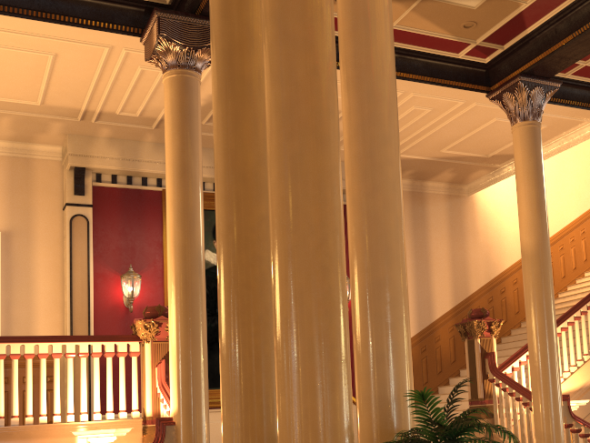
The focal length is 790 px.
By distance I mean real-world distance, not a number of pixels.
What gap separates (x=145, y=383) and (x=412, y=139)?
6.36 m

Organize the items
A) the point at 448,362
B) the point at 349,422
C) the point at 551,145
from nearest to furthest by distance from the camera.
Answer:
the point at 349,422 → the point at 551,145 → the point at 448,362

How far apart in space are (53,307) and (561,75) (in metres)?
7.84

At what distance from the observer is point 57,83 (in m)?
10.4

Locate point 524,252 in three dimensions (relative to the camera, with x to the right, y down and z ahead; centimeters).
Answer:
(275, 36, 932)

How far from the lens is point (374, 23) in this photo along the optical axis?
502 cm

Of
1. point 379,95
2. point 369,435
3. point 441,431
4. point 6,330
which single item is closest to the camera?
point 441,431

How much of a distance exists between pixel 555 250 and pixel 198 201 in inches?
408

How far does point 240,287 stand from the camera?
4.29 meters

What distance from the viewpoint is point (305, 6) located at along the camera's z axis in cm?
384

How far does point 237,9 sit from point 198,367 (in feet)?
12.1

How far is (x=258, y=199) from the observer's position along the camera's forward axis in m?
4.42

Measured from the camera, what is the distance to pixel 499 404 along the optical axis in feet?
31.9

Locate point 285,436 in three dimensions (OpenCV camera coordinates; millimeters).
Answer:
(-33, 943, 3413)

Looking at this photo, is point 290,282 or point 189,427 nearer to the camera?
point 290,282

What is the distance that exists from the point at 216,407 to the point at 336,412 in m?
9.17

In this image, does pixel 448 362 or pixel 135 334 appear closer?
pixel 135 334

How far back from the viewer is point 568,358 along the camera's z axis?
38.5ft

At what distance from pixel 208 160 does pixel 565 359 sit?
247 inches

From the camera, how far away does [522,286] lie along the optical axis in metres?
15.4

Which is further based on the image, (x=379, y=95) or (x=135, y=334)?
(x=135, y=334)

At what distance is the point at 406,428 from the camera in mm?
4432

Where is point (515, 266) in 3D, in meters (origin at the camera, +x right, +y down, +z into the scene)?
(4.39, 0.89, 15.44)
